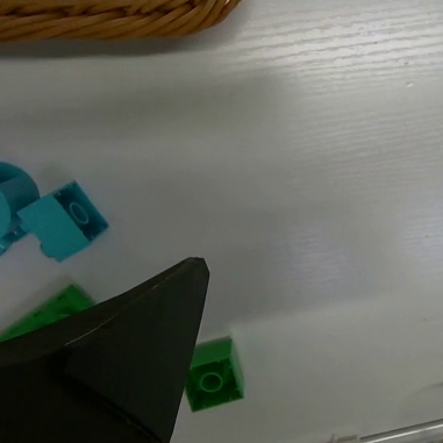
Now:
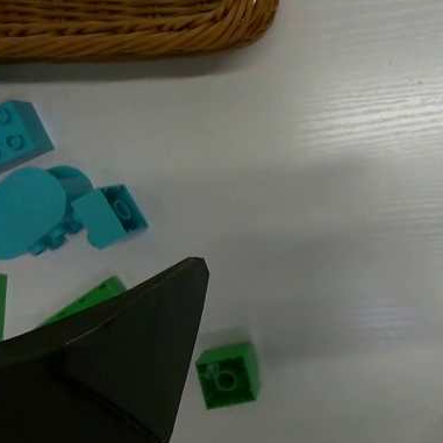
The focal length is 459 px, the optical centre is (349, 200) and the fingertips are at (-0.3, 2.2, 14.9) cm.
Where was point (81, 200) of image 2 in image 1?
[30, 208]
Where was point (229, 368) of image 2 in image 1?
[214, 369]
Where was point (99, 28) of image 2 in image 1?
[42, 8]
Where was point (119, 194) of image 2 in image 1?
[72, 195]
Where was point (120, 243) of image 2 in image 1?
[81, 251]
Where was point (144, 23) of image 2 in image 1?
[101, 4]
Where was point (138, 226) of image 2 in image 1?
[100, 229]
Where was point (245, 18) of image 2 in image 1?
out of view
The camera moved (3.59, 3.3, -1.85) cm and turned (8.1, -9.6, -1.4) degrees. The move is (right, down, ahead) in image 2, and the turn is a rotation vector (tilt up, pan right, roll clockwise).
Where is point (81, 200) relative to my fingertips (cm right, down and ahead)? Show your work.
Same point in image 1: (30, 208)
Lens distortion: small
Corrected for the turn = (30, 208) rotated by (-8.1, 9.6, 1.4) degrees = (130, 264)
Disparity in y = 264 - 200 = 64 px
Pixels from centre = 264 - 200 = 64 px
Depth = (focal length * move down - pixels from centre * move ahead) / disparity = (459 * 3.3 - 64 * (-1.85)) / 64 = (1514.7 - (-118.4)) / 64 = 1633.1 / 64 = 25.5 cm
Right of the camera = (x - centre x) * depth / focal length = (81 - 349) * 25.5 / 459 = -14.9 cm
Down from the camera = (y - centre y) * depth / focal length = (200 - 200) * 25.5 / 459 = 0.0 cm
Offset = (right, down, depth) - fingertips = (-14.9, 0.0, 25.5) - (-0.3, 2.2, 14.9) = (-14.6, -2.2, 10.6) cm
Would closing now pinch that exact spot? no
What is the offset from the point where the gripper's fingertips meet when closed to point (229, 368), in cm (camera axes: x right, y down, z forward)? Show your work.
Same point in image 1: (214, 369)
Lens distortion: small
Corrected for the turn = (214, 369) rotated by (-8.1, 9.6, 1.4) degrees = (284, 437)
Disparity in y = 437 - 368 = 69 px
Pixels from centre = 437 - 200 = 237 px
Depth = (focal length * move down - pixels from centre * move ahead) / disparity = (459 * 3.3 - 237 * (-1.85)) / 69 = (1514.7 - (-438.45)) / 69 = 1953.15 / 69 = 28.3 cm
Right of the camera = (x - centre x) * depth / focal length = (229 - 349) * 28.3 / 459 = -7.4 cm
Down from the camera = (y - centre y) * depth / focal length = (368 - 200) * 28.3 / 459 = 10.4 cm
Offset = (right, down, depth) - fingertips = (-7.4, 10.4, 28.3) - (-0.3, 2.2, 14.9) = (-7.1, 8.2, 13.4) cm
Would closing now pinch that exact spot? no
